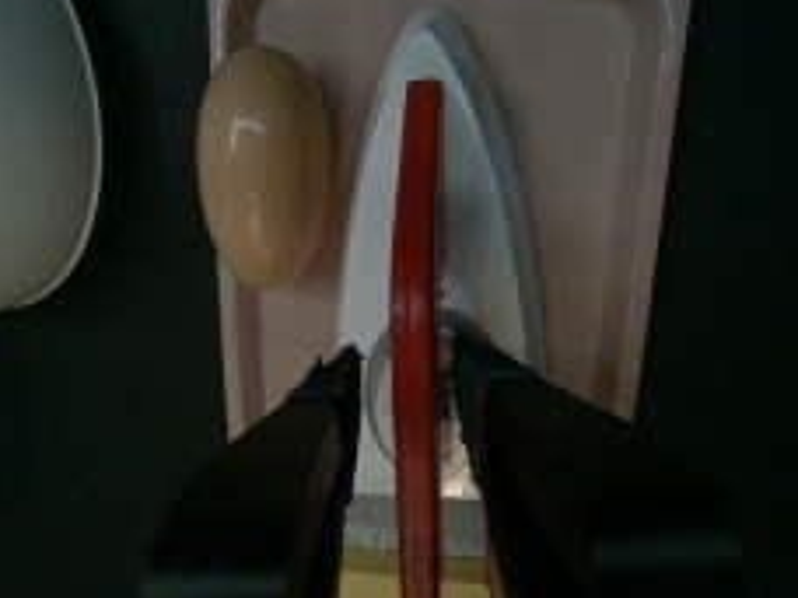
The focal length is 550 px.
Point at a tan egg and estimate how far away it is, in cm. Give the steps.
Location: (264, 166)
Opposite edges: (197, 167), (334, 167)
Apparent size = 334 - 197 = 137 px
Physical size: about 4.2 cm
Depth = focal length * physical size / apparent size = 550 * 4.2 / 137 = 16.9 cm
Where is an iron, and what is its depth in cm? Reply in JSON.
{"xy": [421, 278], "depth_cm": 12.3}
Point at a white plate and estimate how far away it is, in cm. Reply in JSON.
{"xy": [1, 103], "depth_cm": 17.2}
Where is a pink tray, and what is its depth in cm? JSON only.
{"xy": [596, 68], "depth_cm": 17.3}
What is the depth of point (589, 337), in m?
0.191
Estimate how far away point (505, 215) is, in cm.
16.4
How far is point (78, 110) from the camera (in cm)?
19.2
